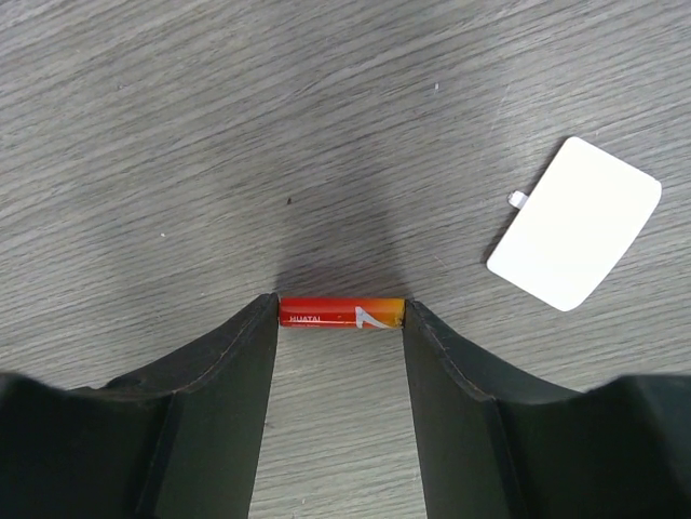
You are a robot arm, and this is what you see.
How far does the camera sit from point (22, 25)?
approx. 136 millimeters

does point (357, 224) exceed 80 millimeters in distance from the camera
yes

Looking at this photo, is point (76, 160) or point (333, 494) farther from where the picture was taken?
point (333, 494)

